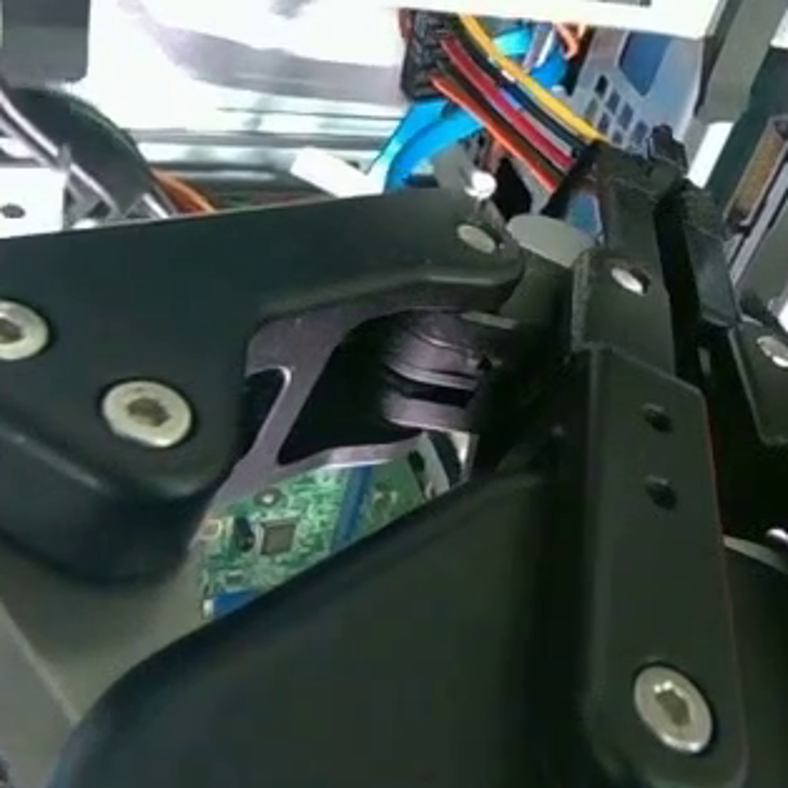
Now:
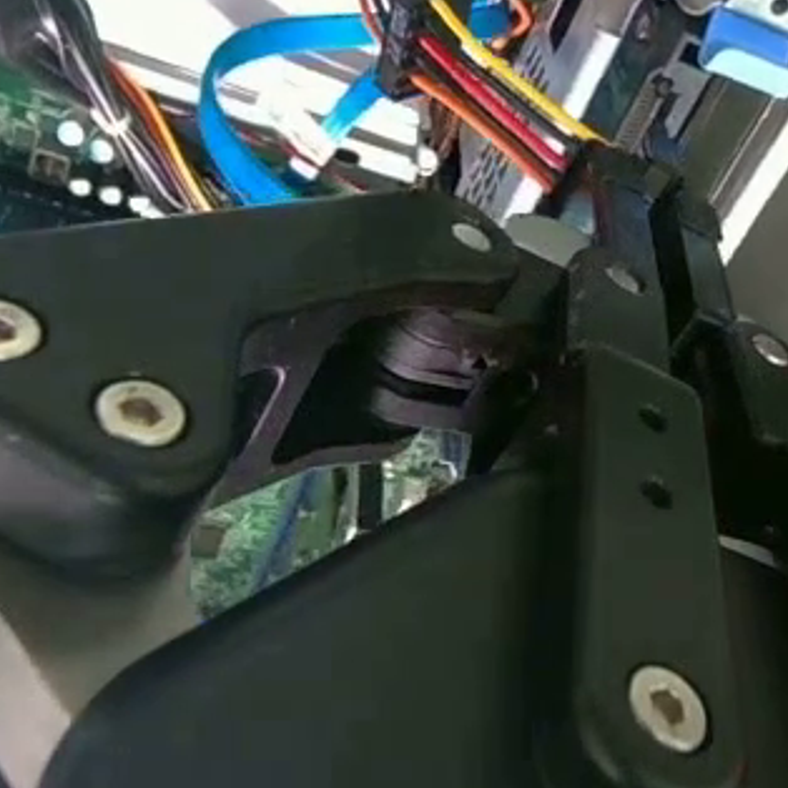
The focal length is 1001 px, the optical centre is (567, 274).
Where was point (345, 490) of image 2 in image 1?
[421, 472]
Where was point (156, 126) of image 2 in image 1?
hidden
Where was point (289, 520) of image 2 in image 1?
[357, 503]
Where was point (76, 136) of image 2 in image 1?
hidden
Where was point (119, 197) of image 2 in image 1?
hidden
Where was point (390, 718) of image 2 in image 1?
on the gripper
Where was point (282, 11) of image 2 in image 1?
[254, 48]
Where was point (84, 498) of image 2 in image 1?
on the gripper
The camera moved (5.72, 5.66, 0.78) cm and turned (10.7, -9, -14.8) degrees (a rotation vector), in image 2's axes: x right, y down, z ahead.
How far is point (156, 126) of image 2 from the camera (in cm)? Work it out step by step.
Same point in image 1: hidden, so can't triangulate
Depth by eye ≈ 25.8 cm
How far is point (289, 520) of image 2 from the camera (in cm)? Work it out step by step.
Same point in image 1: (357, 503)
Lens distortion: small
With the camera's turn undone = (357, 503) rotated by (-10.7, 9, 14.8) degrees = (431, 656)
Shift in x = 431 - 289 = 142 px
Pixels from centre = 431 - 567 = -136 px
Depth = (focal length × move right - pixels from centre × move ahead) / shift = (1001 × 5.72 - (-136) × 0.78) / 142 = (5725.72 - (-106.08)) / 142 = 5831.8 / 142 = 41.1 cm
